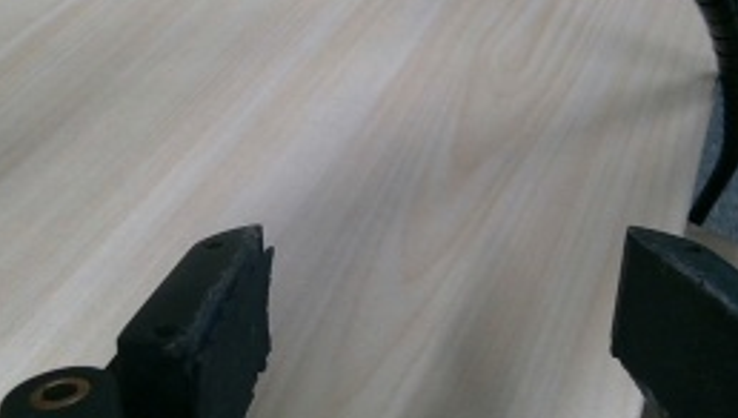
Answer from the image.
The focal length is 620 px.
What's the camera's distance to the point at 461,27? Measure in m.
Relative to the camera, the point at 461,27 sits at a depth of 0.236 metres.

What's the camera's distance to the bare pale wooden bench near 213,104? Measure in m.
Relative to the camera, the bare pale wooden bench near 213,104 sits at a depth of 0.207 metres.

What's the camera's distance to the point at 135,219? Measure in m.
Relative to the camera, the point at 135,219 sits at a depth of 0.180 metres.

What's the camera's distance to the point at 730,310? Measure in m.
Relative to the camera, the point at 730,310 sits at a depth of 0.073 metres.

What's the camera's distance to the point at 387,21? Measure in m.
Relative to the camera, the point at 387,21 sits at a depth of 0.236 metres.

